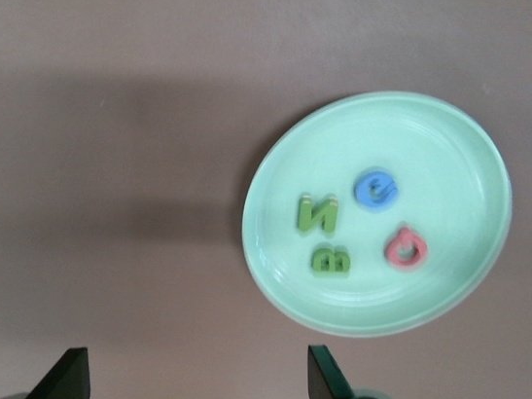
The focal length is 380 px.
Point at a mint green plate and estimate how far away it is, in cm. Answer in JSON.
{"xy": [444, 164], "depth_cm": 28.9}
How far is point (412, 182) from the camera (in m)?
0.297
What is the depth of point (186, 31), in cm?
27.0
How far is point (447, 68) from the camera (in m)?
0.268
